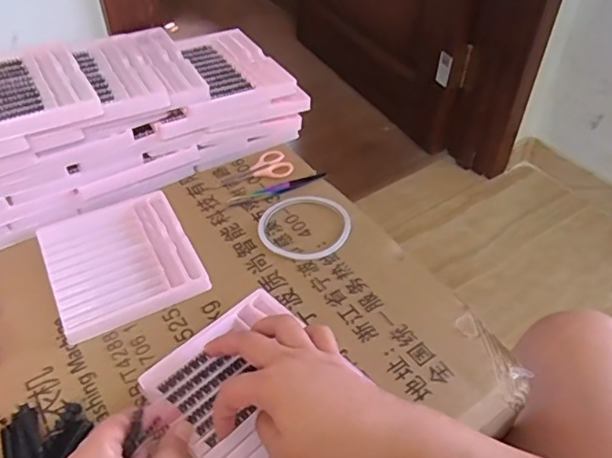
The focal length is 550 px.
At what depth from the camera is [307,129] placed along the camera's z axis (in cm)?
165.3

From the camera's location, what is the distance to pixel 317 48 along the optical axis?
6.509 feet

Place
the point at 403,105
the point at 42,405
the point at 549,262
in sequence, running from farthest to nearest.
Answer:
the point at 403,105, the point at 549,262, the point at 42,405

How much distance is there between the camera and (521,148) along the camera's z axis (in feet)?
5.009

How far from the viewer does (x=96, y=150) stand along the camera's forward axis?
0.552 metres

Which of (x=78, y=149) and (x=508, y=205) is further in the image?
(x=508, y=205)

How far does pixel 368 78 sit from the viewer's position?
1776mm

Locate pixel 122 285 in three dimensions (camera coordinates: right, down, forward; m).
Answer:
(-0.173, 0.054, 0.516)

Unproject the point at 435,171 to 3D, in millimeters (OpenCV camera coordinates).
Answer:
(365, -162, 1539)

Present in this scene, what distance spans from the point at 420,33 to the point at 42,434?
136.0cm

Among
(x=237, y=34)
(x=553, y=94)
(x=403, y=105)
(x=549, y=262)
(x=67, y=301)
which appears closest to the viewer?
(x=67, y=301)

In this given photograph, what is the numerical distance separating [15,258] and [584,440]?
0.554m

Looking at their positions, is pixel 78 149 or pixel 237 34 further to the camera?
pixel 237 34

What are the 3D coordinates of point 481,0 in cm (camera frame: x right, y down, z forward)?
(40.3, -52.6, 125.8)

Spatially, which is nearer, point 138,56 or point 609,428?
point 609,428

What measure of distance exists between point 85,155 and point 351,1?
1400 mm

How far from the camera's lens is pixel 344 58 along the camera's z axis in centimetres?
185.5

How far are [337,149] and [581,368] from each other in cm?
119.8

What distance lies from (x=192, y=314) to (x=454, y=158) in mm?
1222

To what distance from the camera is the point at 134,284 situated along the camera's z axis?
0.516 meters

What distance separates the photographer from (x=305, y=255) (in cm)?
54.7

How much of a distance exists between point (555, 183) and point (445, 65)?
440mm

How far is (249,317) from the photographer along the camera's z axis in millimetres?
484
